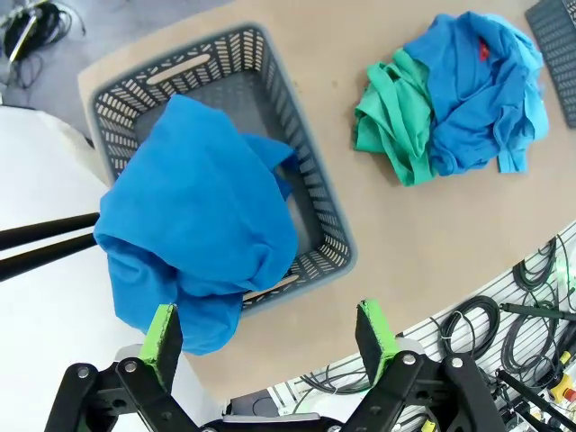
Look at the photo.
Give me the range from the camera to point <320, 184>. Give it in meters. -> 0.363 meters.
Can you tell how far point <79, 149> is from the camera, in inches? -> 48.1 inches.
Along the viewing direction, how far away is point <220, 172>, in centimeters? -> 31.8 centimeters.
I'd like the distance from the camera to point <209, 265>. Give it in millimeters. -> 306 millimeters.
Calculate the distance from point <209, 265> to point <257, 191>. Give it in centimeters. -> 10.2 centimeters.
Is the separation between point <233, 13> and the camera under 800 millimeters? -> Yep.
